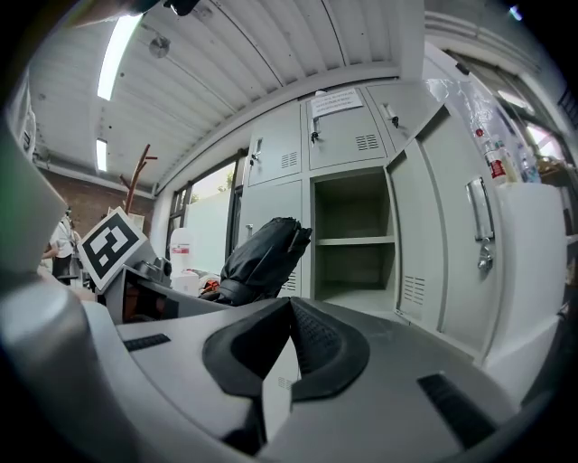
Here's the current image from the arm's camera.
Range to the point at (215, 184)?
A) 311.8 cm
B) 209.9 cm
B
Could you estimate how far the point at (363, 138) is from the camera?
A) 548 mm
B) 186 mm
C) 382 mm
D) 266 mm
C
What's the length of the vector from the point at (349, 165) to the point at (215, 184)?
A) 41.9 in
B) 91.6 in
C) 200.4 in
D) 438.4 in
B
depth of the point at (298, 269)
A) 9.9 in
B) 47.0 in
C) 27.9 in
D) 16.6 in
D
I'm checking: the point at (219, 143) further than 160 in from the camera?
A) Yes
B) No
B
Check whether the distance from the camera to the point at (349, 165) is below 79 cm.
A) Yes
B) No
A
